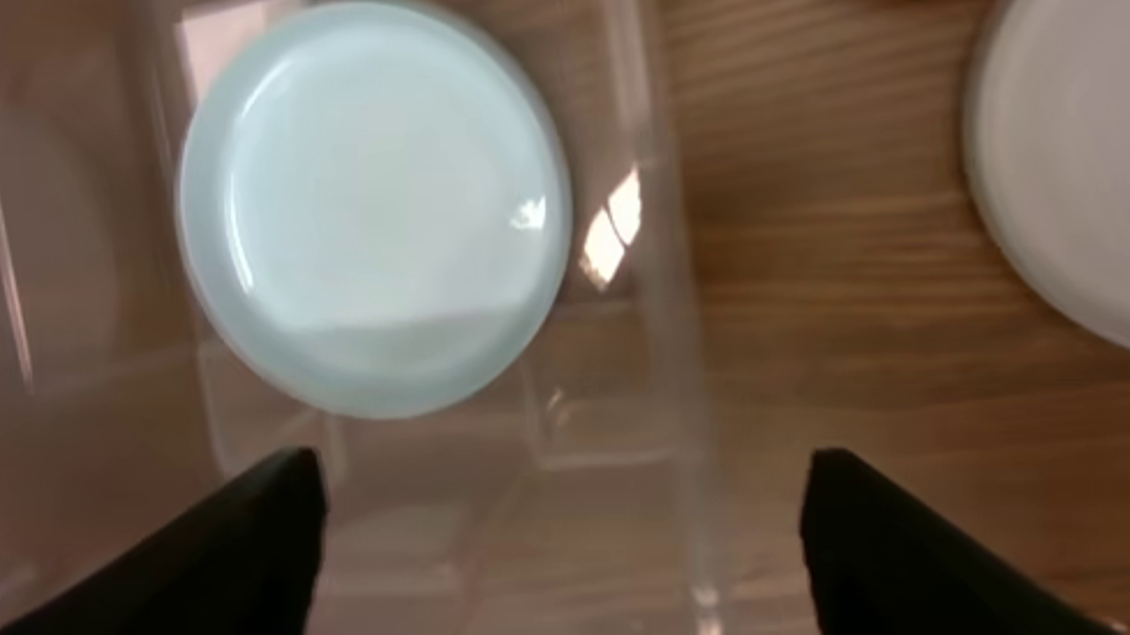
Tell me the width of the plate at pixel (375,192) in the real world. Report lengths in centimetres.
Around 18.0 centimetres, I'd say.
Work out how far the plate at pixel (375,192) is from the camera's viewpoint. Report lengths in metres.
The camera is 0.341 metres from the plate at pixel (375,192).
